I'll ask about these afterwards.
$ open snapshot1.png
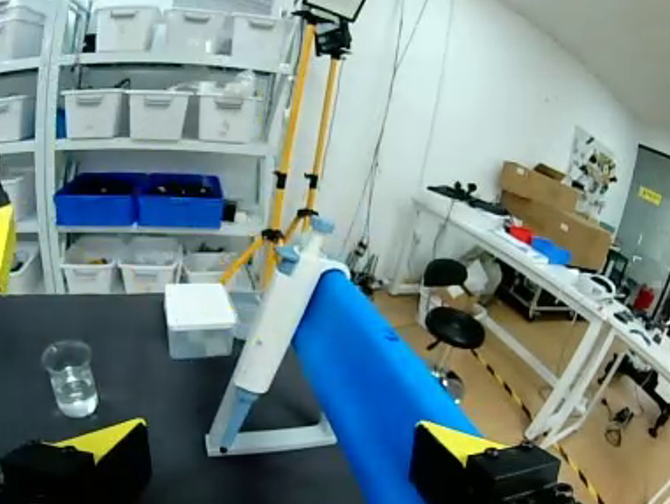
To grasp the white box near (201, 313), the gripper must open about 4 in.
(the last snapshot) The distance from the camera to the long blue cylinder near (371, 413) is 7 in.
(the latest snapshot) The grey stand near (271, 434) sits 17 in from the camera.
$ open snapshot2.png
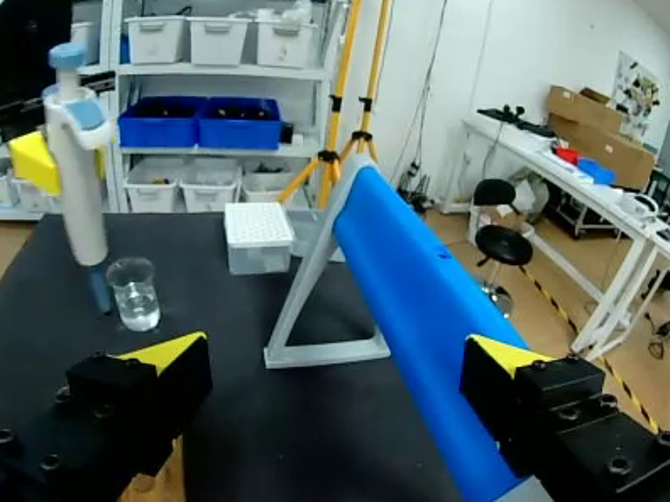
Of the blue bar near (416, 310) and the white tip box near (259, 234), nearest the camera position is the blue bar.
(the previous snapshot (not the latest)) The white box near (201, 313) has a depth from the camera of 22 in.
